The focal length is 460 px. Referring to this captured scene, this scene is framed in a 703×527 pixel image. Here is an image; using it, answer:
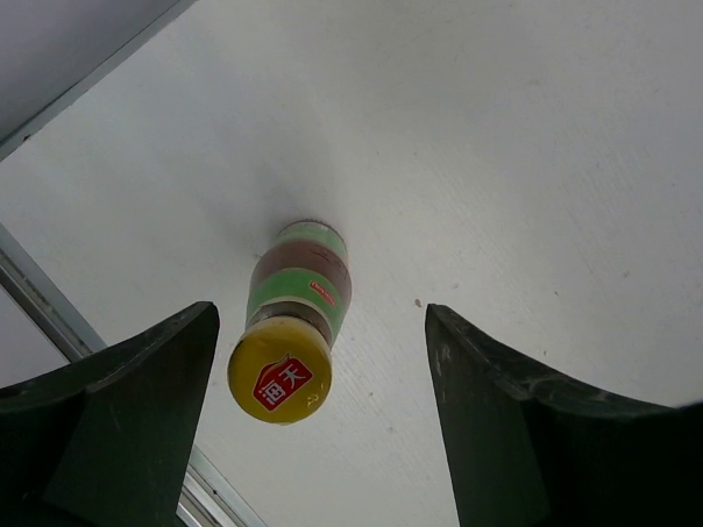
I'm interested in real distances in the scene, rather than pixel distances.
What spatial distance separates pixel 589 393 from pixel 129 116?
0.314 metres

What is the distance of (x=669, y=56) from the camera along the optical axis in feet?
0.999

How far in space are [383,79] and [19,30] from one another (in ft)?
0.726

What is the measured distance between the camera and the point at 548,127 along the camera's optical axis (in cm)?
31.1

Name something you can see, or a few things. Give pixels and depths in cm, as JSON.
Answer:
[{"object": "metal rail", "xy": [42, 310], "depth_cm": 32.6}]

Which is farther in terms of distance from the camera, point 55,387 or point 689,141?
point 689,141

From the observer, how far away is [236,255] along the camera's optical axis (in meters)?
0.322

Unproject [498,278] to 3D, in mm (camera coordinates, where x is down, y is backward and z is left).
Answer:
(11, -334, -106)

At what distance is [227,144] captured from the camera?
0.999 ft

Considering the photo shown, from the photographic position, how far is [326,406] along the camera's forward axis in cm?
35.1

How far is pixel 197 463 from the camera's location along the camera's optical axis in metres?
0.359

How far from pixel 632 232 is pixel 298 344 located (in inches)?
11.40

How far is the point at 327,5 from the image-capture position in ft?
0.947

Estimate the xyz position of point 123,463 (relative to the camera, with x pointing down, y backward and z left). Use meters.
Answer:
(0.038, -0.086, 0.044)

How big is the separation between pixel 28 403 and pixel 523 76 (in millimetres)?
322

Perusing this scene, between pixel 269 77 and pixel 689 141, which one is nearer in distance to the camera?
pixel 269 77

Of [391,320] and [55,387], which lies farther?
[391,320]

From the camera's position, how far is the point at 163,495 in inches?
4.15
